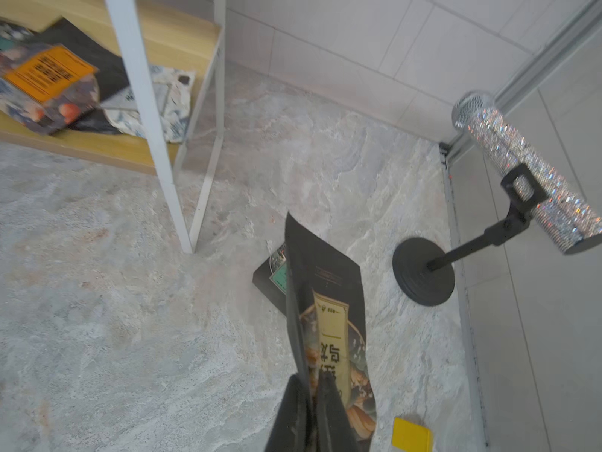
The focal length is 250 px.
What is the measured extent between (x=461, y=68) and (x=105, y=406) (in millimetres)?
719

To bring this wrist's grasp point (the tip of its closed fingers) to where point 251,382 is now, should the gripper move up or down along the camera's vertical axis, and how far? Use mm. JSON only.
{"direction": "down", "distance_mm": 120}

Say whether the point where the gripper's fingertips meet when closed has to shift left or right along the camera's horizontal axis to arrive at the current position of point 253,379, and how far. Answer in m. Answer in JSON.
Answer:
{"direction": "left", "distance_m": 0.061}

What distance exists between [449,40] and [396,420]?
22.74 inches

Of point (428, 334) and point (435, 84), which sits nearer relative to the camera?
point (428, 334)

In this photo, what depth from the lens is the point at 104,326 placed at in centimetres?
29.0

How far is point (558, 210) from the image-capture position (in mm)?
242

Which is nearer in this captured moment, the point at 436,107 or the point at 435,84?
the point at 435,84

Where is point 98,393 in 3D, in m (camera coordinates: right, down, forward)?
(-0.210, 0.162, 0.261)

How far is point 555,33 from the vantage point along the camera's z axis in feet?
1.379

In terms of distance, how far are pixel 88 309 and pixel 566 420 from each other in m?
0.570

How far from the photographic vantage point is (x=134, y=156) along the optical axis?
20.6 centimetres

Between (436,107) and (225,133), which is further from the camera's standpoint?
(436,107)

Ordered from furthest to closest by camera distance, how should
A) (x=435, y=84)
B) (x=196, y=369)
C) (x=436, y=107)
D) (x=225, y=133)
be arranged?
(x=436, y=107)
(x=435, y=84)
(x=225, y=133)
(x=196, y=369)

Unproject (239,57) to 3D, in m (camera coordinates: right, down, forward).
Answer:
(-0.126, -0.321, 0.542)

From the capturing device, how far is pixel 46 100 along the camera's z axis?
20.1 cm

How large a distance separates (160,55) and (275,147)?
23.2 centimetres

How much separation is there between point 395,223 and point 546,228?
0.737ft

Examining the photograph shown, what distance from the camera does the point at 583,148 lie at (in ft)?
1.187

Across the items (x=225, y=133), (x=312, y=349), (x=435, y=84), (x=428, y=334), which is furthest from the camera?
(x=435, y=84)

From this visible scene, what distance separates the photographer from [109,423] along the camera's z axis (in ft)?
0.828

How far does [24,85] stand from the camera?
7.96 inches

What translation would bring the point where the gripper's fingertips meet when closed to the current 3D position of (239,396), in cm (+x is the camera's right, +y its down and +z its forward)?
(-7.5, 12.9, 19.5)

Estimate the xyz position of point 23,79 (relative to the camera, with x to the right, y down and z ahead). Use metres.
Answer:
(-0.209, -0.103, 0.204)

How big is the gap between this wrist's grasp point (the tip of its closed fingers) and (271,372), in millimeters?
245

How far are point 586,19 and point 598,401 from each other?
0.504 metres

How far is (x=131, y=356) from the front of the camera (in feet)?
0.925
